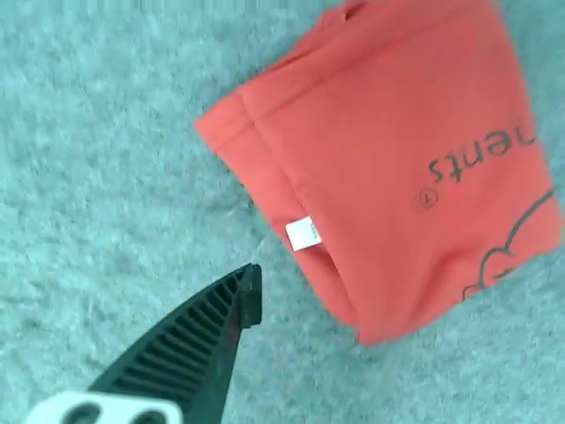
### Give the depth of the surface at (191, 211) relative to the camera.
It's roughly 9.2 inches from the lens.

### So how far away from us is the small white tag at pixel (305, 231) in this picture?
About 8.2 inches.

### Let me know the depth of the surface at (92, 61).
About 8.7 inches.

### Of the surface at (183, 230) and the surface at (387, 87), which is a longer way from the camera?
The surface at (183, 230) is the more distant one.

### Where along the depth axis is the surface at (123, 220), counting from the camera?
9.2 inches or so.

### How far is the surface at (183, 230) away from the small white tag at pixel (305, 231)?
That's roughly 3.0 inches.

